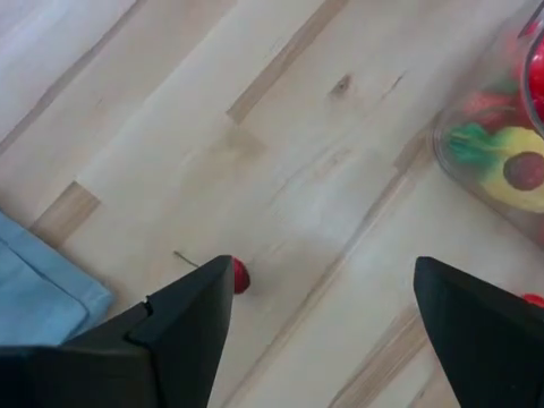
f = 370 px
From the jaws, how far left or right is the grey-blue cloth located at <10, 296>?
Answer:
17.7 cm left.
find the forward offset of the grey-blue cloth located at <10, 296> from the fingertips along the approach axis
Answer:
Approximately 8.6 cm.
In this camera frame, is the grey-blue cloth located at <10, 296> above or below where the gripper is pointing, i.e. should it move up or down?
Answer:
Down.
